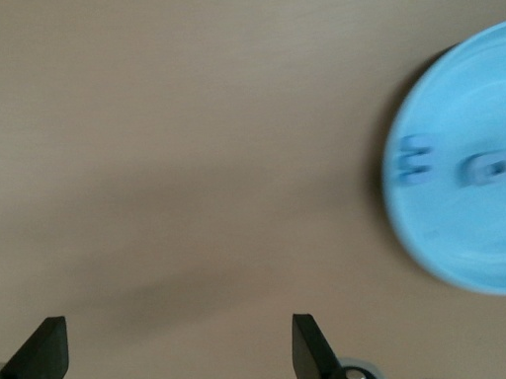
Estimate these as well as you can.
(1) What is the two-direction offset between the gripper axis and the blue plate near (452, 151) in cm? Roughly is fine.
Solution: right by 20 cm, up by 7 cm
